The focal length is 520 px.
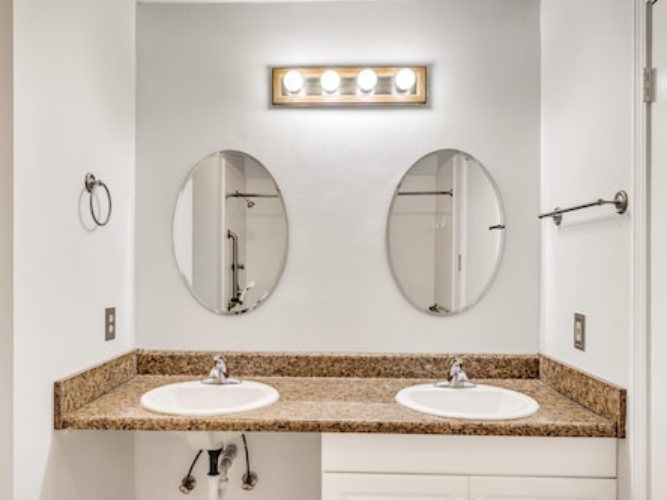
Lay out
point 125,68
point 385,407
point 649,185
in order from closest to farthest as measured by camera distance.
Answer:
1. point 649,185
2. point 385,407
3. point 125,68

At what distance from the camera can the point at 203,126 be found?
2179 millimetres

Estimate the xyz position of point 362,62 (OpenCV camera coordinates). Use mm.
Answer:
(118, -769, 2185)

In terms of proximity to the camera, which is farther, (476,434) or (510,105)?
(510,105)

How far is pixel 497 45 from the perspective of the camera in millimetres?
2179

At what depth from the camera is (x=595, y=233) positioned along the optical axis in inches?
66.6

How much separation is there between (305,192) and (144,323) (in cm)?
87

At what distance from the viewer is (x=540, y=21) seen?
2.18 meters

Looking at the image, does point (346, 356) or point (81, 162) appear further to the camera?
point (346, 356)

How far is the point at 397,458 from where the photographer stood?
1550 millimetres

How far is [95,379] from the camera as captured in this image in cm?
174

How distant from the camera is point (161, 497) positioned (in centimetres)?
212

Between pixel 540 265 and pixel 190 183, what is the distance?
148 cm

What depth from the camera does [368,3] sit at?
219 centimetres

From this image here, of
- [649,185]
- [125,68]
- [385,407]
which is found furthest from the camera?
[125,68]

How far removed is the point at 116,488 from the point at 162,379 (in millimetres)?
443

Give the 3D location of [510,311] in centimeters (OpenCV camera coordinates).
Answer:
(72, 26, 214)

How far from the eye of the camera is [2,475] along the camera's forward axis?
128 centimetres

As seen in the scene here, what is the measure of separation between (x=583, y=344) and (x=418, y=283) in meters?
0.65

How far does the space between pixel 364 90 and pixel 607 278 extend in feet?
3.78

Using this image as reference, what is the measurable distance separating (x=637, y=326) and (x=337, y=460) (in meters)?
0.94

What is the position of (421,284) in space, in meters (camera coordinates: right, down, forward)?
(0.36, 0.14, 2.15)
